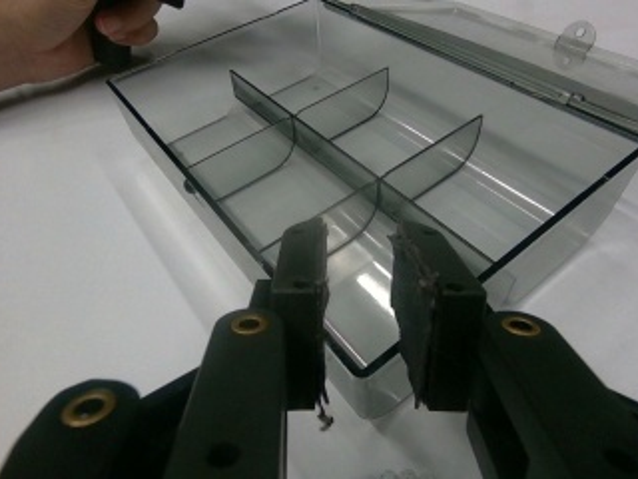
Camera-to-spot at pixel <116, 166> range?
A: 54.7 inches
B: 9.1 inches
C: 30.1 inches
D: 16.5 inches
B
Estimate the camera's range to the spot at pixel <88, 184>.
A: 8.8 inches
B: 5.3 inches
A
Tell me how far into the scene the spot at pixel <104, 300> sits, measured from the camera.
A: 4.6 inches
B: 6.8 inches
B
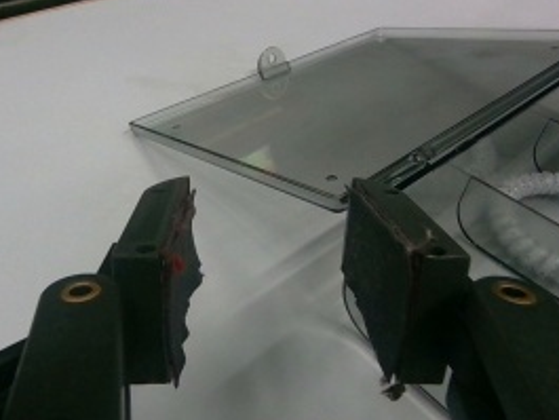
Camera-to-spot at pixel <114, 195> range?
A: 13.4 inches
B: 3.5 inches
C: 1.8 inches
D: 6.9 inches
D
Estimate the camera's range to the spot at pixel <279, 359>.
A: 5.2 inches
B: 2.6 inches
A
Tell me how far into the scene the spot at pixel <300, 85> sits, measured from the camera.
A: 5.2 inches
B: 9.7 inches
B
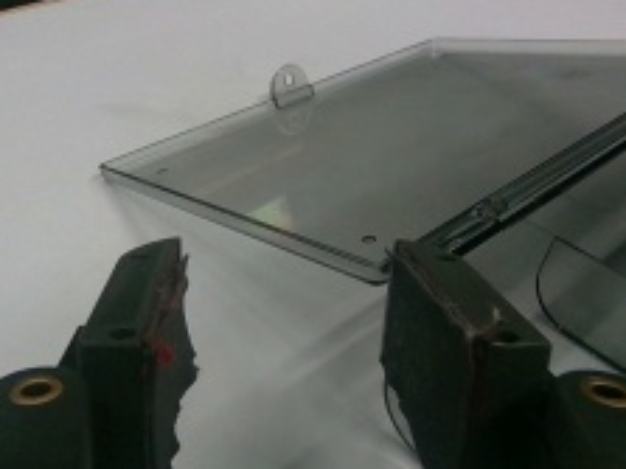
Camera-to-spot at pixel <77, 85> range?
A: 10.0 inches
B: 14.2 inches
A
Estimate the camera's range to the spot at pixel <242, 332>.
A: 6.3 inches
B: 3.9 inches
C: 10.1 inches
A
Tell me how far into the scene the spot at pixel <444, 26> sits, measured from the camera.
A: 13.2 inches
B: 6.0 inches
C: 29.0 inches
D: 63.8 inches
A
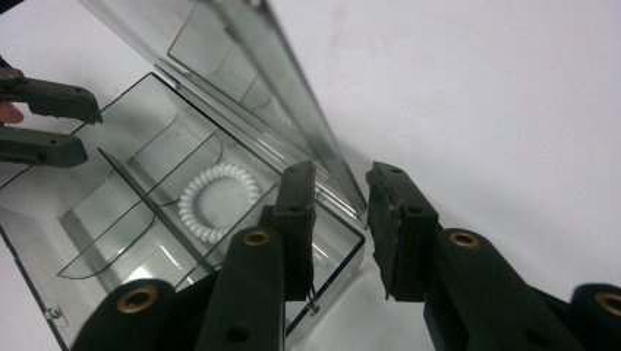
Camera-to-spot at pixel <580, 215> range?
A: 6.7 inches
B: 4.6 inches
A
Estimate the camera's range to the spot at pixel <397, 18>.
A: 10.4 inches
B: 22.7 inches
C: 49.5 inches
A
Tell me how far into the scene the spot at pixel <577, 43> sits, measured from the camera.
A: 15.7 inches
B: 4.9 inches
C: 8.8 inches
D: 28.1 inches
C
